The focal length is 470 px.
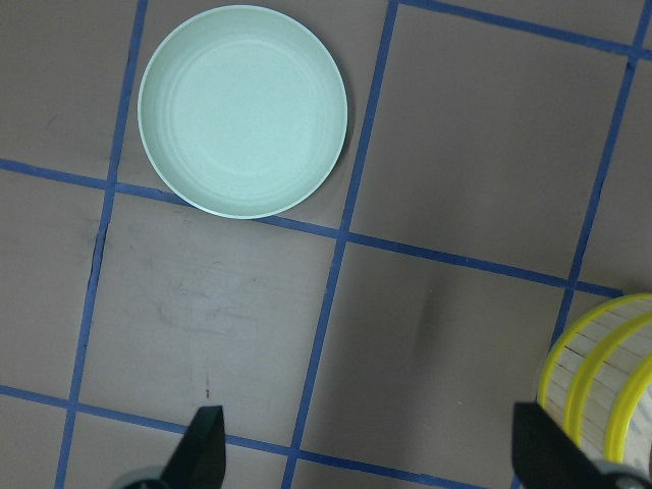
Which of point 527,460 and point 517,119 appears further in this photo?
point 517,119

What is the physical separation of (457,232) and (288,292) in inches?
7.31

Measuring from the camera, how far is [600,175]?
48.0cm

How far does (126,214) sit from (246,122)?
155mm

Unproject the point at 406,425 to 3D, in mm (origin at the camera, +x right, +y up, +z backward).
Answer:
(82, -195, -505)

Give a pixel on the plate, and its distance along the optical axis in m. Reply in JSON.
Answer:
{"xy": [242, 111], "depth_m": 0.472}

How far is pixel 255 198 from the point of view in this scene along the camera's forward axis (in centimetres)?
47.6

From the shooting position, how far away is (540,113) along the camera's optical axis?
1.555 feet

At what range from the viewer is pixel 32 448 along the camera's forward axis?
0.51 metres

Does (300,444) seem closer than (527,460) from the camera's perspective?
No

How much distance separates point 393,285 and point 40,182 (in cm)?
37.9

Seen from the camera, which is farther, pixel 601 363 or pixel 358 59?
pixel 358 59

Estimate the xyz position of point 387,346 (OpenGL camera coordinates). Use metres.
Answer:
(0.060, -0.109, -0.497)

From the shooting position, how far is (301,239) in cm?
48.7

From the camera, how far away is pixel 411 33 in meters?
0.47

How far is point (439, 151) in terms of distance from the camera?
47.8 cm

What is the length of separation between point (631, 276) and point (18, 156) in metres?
0.64

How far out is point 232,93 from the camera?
1.540ft
